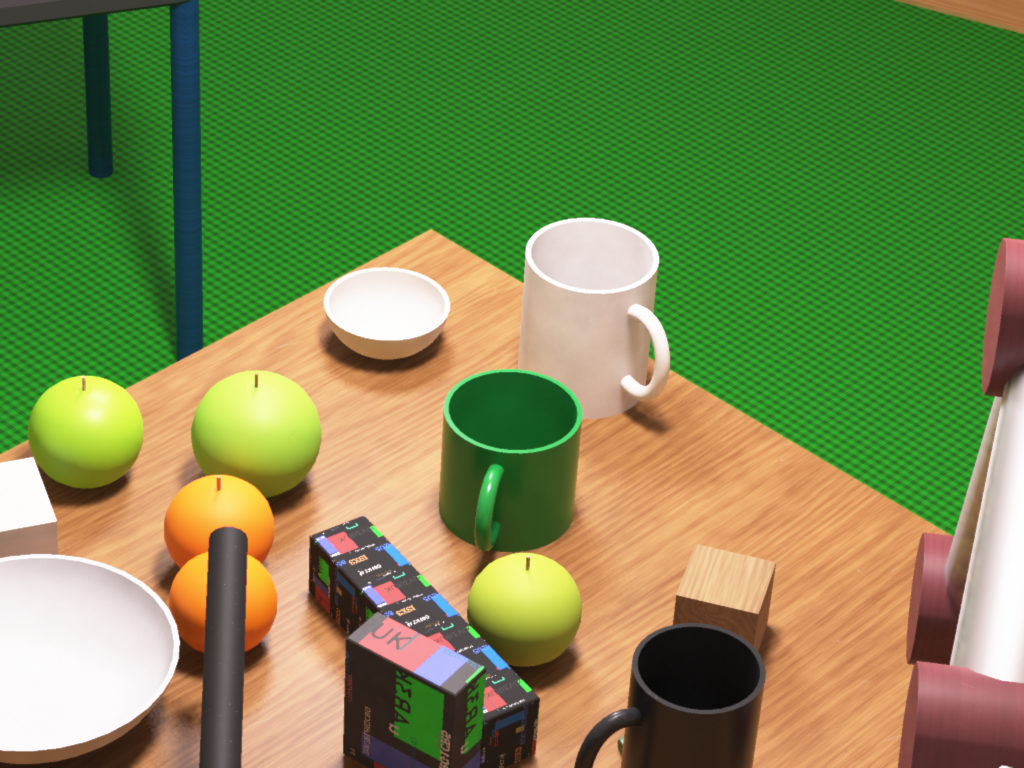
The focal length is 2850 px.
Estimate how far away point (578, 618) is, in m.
1.676
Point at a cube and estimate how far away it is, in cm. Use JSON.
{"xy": [726, 592], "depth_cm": 168.2}
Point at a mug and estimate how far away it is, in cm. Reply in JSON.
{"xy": [589, 322], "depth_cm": 184.4}
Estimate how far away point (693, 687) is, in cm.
158.6
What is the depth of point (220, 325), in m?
3.007
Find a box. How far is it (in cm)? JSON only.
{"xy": [410, 700], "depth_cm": 156.6}
